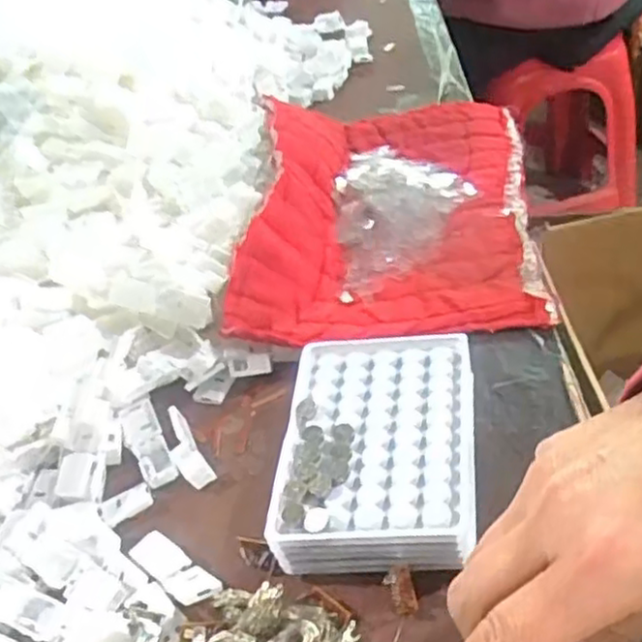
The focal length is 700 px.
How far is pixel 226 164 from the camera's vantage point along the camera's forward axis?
1.738ft

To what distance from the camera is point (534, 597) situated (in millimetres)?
189

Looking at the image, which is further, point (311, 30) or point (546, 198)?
point (546, 198)

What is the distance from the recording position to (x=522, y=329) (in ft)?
1.392

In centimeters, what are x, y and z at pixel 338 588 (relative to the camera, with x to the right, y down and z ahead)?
(0.8, 12.8, 32.7)

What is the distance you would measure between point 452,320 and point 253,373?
0.128m

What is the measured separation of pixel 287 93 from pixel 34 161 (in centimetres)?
28.3

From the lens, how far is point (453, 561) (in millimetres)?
307

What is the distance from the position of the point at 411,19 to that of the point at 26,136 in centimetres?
49.3

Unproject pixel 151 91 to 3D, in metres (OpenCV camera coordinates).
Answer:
(-0.131, -0.180, 0.607)

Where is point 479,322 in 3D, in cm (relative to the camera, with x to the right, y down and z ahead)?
(10.0, 0.1, 43.4)

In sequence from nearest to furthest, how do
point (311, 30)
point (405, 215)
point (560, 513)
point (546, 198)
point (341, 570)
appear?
1. point (560, 513)
2. point (341, 570)
3. point (405, 215)
4. point (311, 30)
5. point (546, 198)

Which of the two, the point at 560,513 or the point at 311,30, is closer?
the point at 560,513

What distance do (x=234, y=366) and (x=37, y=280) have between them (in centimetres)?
12.9

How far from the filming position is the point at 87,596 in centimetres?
34.6

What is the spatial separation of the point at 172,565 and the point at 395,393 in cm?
14.3

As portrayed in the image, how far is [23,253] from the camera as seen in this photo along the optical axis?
1.557 feet

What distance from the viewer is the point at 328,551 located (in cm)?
31.8

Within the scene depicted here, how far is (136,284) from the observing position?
440 millimetres

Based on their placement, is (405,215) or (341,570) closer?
(341,570)

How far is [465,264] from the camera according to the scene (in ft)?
1.573

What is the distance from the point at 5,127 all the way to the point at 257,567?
0.369 m

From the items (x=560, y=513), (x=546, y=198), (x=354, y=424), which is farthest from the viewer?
(x=546, y=198)
